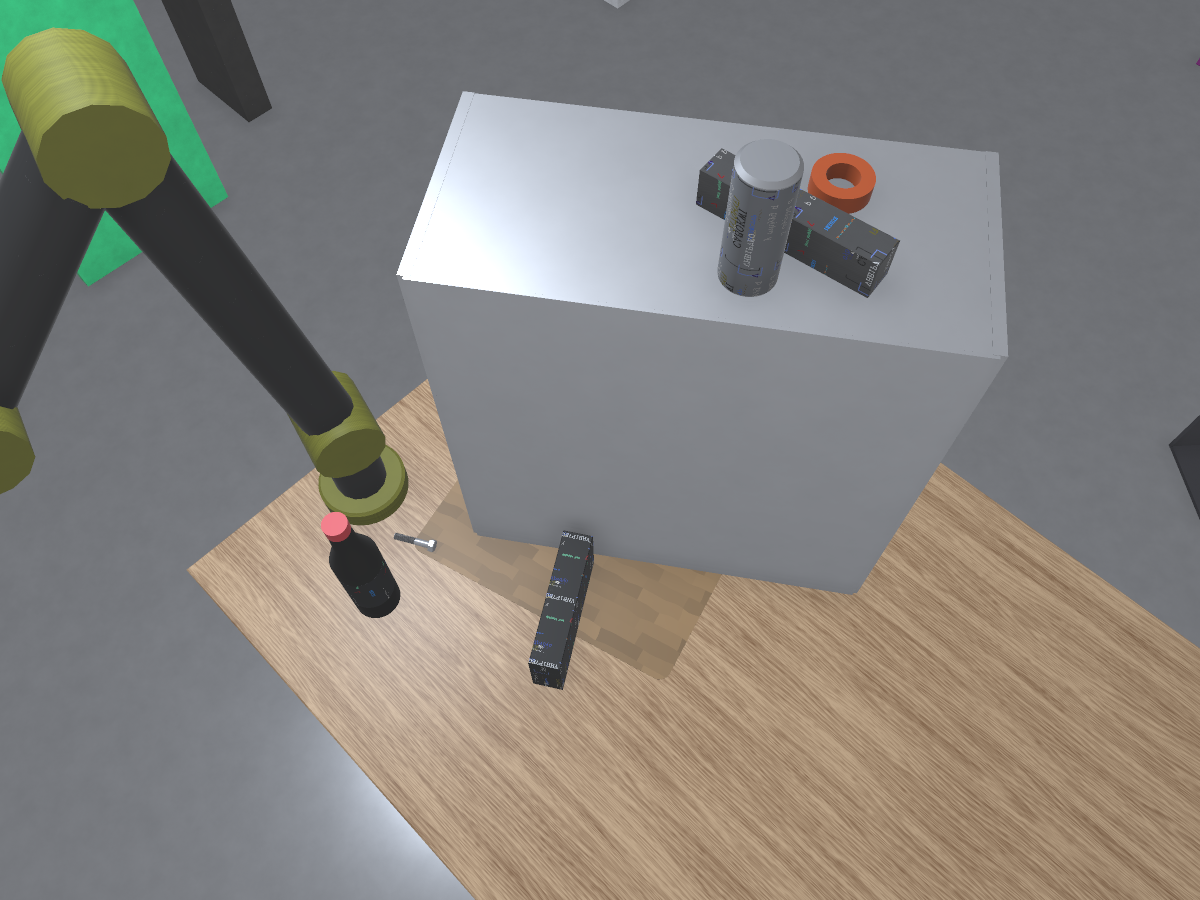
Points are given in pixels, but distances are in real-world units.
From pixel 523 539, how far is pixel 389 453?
230mm

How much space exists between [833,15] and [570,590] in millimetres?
2752

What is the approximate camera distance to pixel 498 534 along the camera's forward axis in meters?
1.285

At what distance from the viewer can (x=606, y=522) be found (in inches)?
46.88

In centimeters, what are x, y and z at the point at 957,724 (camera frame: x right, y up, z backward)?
(44.6, -34.2, -116.9)

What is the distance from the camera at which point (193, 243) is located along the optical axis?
0.821 m

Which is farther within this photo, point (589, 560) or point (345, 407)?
point (589, 560)

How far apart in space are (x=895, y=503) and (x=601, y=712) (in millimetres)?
449

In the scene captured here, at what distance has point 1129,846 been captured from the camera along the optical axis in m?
1.098

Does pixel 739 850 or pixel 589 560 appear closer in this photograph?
pixel 739 850

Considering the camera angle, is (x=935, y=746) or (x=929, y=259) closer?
(x=929, y=259)

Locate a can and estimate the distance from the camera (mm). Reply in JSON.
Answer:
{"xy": [759, 216], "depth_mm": 724}

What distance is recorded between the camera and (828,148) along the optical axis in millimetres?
901

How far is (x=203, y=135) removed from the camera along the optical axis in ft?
9.632

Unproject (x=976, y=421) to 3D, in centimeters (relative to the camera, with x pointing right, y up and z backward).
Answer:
(96.3, 7.3, -239.9)

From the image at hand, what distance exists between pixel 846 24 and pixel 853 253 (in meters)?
2.783

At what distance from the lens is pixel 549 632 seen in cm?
114.1

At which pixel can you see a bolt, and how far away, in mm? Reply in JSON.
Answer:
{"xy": [417, 541], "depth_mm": 1284}

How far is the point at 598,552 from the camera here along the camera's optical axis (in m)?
1.279
